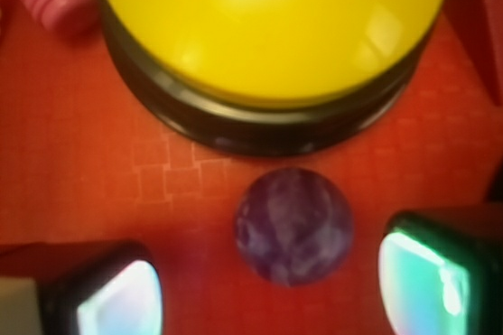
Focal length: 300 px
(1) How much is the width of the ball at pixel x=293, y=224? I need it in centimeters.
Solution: About 2.5 cm
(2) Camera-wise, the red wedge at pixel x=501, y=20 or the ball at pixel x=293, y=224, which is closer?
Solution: The ball
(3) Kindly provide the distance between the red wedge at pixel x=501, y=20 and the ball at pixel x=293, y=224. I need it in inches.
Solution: About 3.4 in
